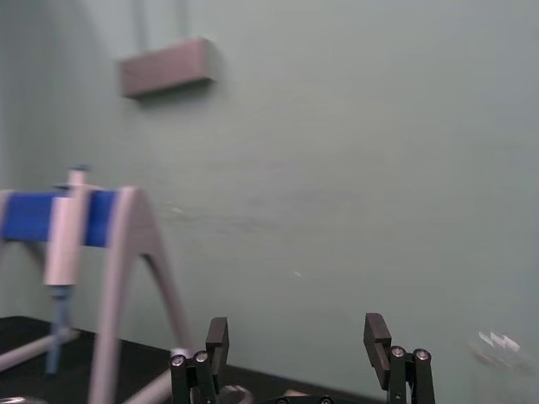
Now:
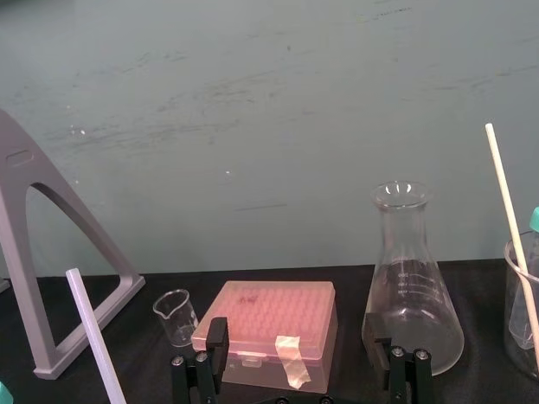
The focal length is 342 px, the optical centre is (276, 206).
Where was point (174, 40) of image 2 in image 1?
[274, 149]
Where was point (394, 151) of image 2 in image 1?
[470, 285]
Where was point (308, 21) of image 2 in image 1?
[397, 152]
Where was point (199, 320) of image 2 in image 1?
out of view
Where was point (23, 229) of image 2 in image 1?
[124, 292]
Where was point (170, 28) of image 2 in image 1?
[274, 139]
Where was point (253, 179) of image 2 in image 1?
[318, 283]
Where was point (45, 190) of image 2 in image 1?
[148, 262]
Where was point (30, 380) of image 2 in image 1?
out of view
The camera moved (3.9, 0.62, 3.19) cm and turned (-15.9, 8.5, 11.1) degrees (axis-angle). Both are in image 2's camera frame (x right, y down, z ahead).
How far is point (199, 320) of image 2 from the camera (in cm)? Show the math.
Same point in image 1: out of view, so can't triangulate
Depth by eye ≈ 40.0 cm
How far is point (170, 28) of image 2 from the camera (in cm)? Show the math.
Same point in image 1: (274, 139)
Lens distortion: small
Corrected for the turn = (274, 139) rotated by (15.9, -8.5, -11.1) degrees = (196, 38)
Parallax in x = 196 - 170 = 26 px
Pixels from centre = 196 - 276 = -80 px
Depth = (focal length * move right - pixels from centre * move ahead) / parallax = (342 * 3.9 - (-80) * 3.19) / 26 = (1333.8 - (-255.2)) / 26 = 1589 / 26 = 61.1 cm
